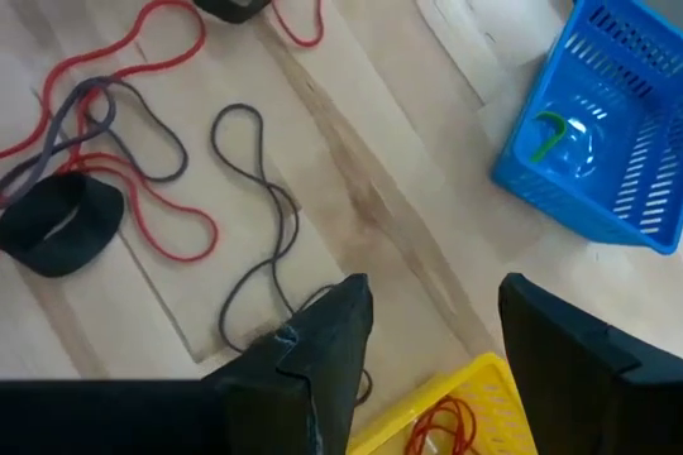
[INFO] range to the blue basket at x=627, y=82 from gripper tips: 284 millimetres
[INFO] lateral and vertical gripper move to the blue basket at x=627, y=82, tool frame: 159 millimetres right and 47 millimetres up
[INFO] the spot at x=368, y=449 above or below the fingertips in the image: below
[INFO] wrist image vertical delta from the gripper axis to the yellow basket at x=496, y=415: 112 millimetres down
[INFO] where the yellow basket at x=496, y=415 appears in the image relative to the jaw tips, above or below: below
